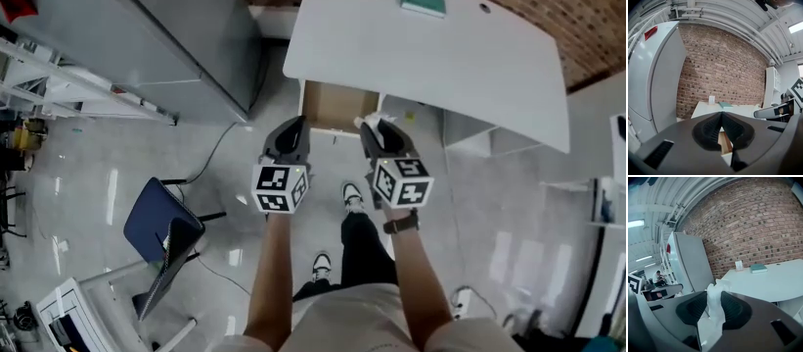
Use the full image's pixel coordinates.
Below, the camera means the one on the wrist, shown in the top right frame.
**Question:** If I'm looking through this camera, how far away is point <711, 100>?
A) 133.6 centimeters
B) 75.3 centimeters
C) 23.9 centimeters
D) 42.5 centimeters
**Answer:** B

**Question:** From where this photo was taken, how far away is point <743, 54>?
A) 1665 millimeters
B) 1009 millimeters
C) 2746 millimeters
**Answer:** B

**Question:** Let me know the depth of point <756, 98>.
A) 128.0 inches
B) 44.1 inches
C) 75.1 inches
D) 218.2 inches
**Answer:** B

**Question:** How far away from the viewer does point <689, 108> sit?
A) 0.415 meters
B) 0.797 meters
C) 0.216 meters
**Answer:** B

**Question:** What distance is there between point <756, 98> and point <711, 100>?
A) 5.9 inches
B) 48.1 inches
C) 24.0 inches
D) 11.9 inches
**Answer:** B

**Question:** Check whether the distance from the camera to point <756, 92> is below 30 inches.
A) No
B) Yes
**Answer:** A

